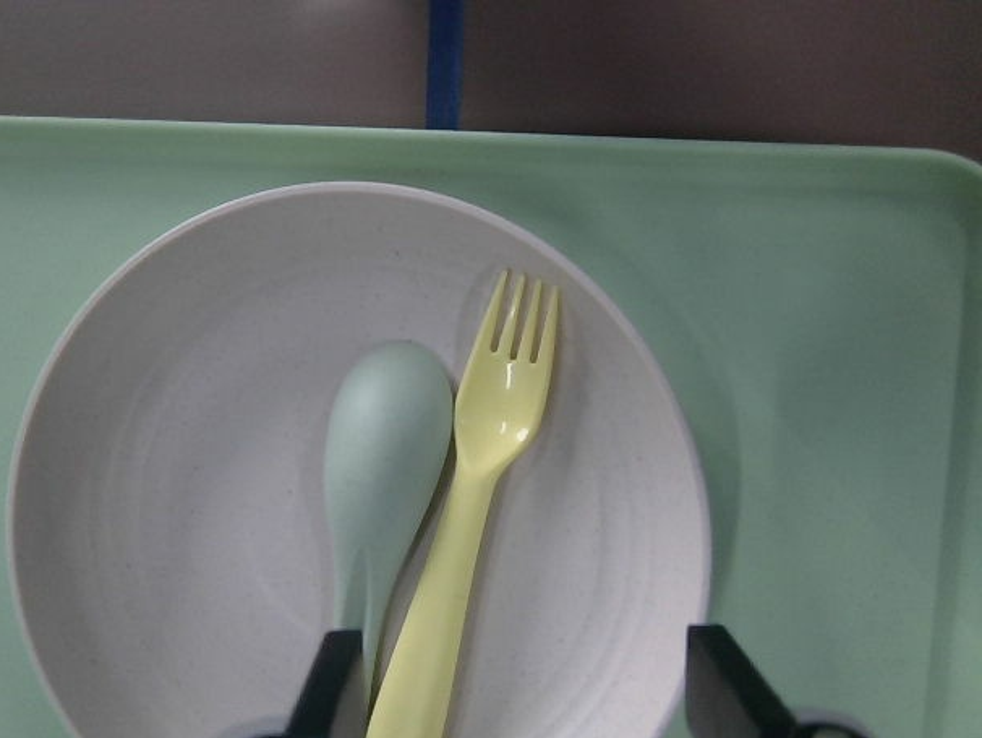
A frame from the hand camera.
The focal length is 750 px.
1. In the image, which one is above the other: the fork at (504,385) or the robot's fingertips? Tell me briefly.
In the image, the fork at (504,385) is above the robot's fingertips.
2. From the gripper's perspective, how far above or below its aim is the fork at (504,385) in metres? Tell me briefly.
Looks like 0.053 metres up.
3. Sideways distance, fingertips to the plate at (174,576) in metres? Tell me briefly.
0.104 metres to the left or so.
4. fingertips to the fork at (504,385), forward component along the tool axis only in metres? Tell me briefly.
Around 0.062 metres to go.
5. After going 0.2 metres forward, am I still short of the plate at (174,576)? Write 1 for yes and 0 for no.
0
